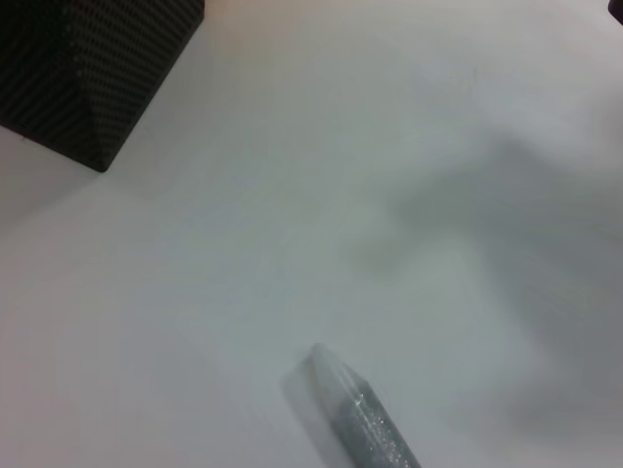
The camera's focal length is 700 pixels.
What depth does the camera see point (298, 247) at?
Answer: Approx. 22.2 cm
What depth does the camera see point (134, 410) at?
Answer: Approx. 19.5 cm
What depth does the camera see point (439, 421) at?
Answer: Approx. 20.8 cm
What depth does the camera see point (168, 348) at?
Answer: Approx. 20.3 cm
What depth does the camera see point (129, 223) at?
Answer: Approx. 21.5 cm
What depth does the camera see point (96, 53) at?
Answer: Approx. 17.2 cm
